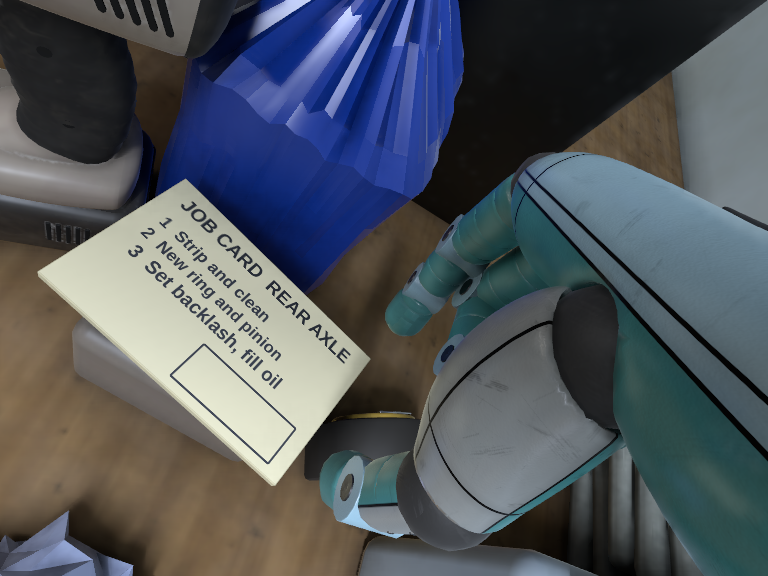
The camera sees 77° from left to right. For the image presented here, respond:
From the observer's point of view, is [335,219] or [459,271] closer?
[459,271]

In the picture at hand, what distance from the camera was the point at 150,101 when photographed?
351 mm

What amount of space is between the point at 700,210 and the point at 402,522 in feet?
0.320

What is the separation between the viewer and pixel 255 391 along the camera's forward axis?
0.698 feet

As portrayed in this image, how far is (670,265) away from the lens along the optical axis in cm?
7.6

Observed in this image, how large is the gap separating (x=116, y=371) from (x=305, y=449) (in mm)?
130

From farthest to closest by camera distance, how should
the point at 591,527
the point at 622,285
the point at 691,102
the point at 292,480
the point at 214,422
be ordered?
1. the point at 691,102
2. the point at 591,527
3. the point at 292,480
4. the point at 214,422
5. the point at 622,285

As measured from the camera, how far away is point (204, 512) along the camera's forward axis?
0.899ft

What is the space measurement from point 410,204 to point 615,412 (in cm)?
38.2

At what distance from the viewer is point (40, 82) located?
7.69 inches

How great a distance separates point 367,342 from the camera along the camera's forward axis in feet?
1.210

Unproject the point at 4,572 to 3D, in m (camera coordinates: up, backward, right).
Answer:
(-0.115, -0.195, -0.153)

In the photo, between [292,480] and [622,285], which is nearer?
[622,285]

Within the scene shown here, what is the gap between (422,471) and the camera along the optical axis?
4.31 inches

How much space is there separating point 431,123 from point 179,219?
0.419ft

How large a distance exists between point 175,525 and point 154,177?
22.0 centimetres

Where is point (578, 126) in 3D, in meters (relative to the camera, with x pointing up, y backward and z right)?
(0.114, -0.342, 0.137)

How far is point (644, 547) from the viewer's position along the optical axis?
329mm

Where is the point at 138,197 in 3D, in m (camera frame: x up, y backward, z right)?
(0.051, -0.275, -0.139)

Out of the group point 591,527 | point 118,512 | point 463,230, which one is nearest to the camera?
point 463,230

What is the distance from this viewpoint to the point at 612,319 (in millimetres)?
81

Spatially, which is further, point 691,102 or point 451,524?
point 691,102

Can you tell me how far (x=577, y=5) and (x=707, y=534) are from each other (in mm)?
301
